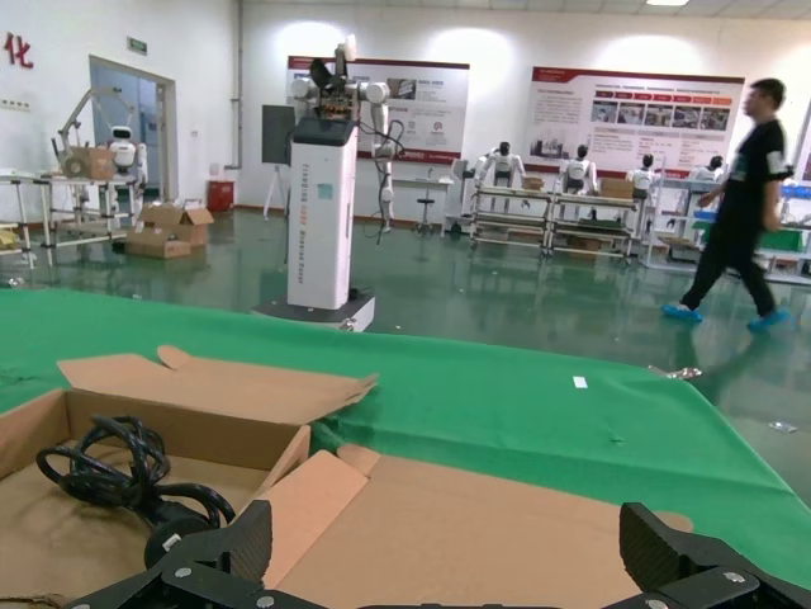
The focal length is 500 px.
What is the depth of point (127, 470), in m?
0.43
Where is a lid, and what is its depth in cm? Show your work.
Position in the image: (271, 393)
Edge pixels: (61, 361), (354, 403)
Size in the image = √((354 − 61)² + (403 − 361)²) = 296 px
True size ≈ 33.2 cm
Depth = focal length × true size / size in the image = 500 × 33.2 / 296 = 56.1 cm
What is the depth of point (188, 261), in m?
4.59
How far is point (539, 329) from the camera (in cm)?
353.9
